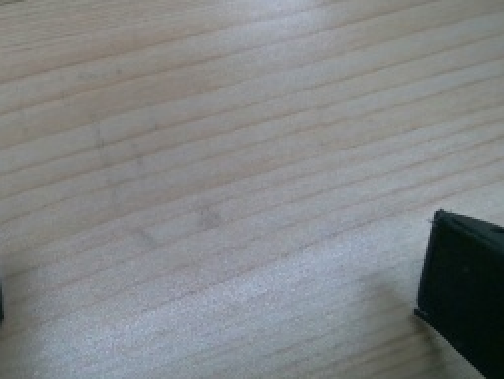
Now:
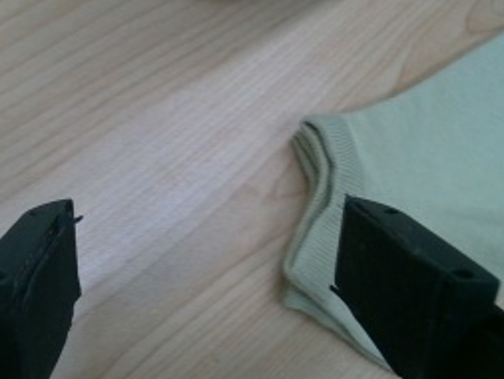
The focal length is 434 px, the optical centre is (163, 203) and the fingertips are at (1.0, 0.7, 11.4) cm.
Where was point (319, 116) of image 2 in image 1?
out of view
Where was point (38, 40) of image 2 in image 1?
[413, 46]
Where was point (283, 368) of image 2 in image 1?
out of view
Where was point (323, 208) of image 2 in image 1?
out of view
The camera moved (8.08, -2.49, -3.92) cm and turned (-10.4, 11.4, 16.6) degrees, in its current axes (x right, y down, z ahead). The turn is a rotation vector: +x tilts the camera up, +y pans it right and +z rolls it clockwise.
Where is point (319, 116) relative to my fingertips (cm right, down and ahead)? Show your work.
Match in image 1: out of view, so can't triangulate
Depth by eye ≈ 17.1 cm
Right of the camera = (x − centre x) × depth ÷ focal length = (319 − 163) × 17.1 ÷ 434 = 6.1 cm
Down from the camera = (y − centre y) × depth ÷ focal length = (116 − 203) × 17.1 ÷ 434 = -3.4 cm
Offset = (right, down, depth) − fingertips = (6.1, -3.4, 17.1) − (1.0, 0.7, 11.4) = (5.1, -4.1, 5.7) cm
Would closing now pinch that exact spot? no
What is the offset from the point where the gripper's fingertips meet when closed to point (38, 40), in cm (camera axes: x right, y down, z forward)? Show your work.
Match in image 1: (413, 46)
Lens distortion: small
Without the rotation = (413, 46) rotated by (10.4, -11.4, -16.6) degrees = (262, -88)
Disparity in x = 262 − 38 = 224 px
Pixels from centre = 262 − 163 = 99 px
Depth = (focal length × move right − pixels from centre × move ahead) ÷ disparity = (434 × 8.08 − 99 × (-3.92)) ÷ 224 = (3506.72 − (-388.08)) ÷ 224 = 3894.8 ÷ 224 = 17.4 cm
Right of the camera = (x − centre x) × depth ÷ focal length = (38 − 163) × 17.4 ÷ 434 = -5.0 cm
Down from the camera = (y − centre y) × depth ÷ focal length = (40 − 203) × 17.4 ÷ 434 = -6.5 cm
Offset = (right, down, depth) − fingertips = (-5.0, -6.5, 17.4) − (1.0, 0.7, 11.4) = (-6.0, -7.2, 6.0) cm
Would closing now pinch that exact spot? no
